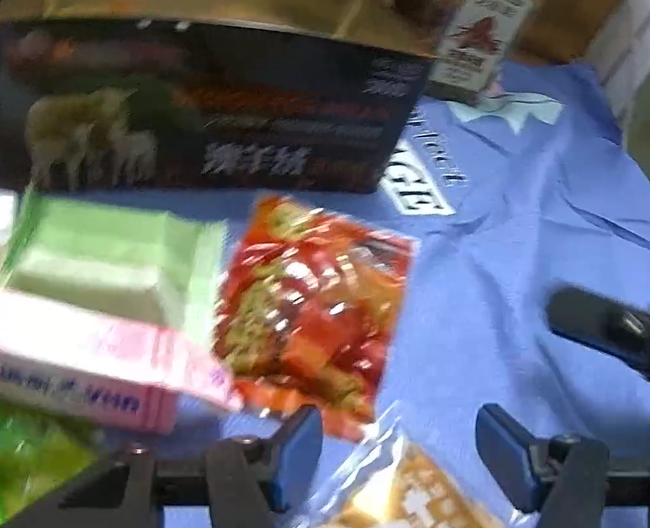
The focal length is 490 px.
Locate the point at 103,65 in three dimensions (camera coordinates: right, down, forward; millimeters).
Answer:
(-88, -77, 167)

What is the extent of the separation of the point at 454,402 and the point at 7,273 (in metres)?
0.174

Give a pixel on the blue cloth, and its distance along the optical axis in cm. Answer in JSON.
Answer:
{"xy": [526, 277], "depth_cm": 23.9}

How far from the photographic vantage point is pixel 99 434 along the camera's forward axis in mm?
136

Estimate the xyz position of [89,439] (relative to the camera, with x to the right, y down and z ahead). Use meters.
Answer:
(-0.075, 0.051, 0.133)

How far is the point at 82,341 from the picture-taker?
128mm

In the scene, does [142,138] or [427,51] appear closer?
[142,138]

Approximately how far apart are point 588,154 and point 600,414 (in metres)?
0.283

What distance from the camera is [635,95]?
491mm

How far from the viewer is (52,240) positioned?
0.152 meters

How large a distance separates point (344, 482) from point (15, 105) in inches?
7.51

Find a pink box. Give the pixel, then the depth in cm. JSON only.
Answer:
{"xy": [31, 349], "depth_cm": 11.7}

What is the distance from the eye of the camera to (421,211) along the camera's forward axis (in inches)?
10.45

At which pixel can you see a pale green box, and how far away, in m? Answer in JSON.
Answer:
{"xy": [109, 258], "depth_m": 0.156}

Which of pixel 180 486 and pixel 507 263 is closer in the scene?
pixel 180 486

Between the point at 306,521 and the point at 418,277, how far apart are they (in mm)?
125

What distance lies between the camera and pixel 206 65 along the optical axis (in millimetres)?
183

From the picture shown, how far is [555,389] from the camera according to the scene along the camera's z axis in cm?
20.1

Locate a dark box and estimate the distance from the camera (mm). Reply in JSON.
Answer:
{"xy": [195, 111], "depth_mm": 197}

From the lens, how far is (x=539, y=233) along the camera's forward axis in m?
0.264

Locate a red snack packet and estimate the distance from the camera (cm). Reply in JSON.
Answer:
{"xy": [315, 310], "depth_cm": 17.2}

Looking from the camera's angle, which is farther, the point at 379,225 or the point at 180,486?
the point at 379,225
